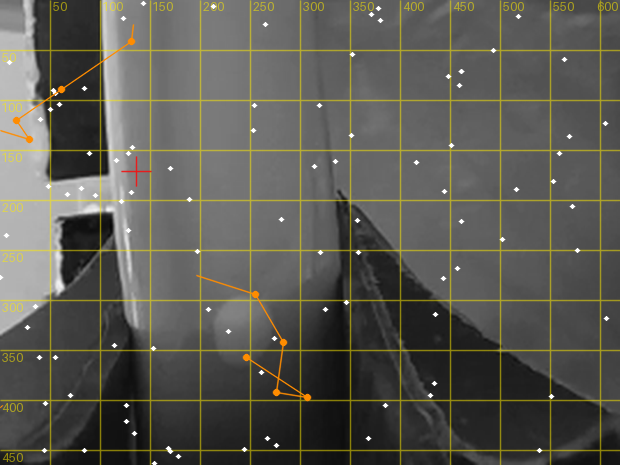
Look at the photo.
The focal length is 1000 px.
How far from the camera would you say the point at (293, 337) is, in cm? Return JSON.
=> {"answer_cm": 10.8}
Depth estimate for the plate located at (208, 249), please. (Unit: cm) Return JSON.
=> {"answer_cm": 10.4}
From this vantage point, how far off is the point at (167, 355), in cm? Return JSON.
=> {"answer_cm": 10.1}
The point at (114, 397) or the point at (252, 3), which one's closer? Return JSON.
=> {"answer": "point at (114, 397)"}
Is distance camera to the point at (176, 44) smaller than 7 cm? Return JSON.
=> {"answer": false}
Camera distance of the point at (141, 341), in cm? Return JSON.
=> {"answer_cm": 9.9}
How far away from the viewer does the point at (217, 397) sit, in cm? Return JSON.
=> {"answer_cm": 10.3}
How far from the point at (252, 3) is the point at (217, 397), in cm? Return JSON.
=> {"answer_cm": 4.4}
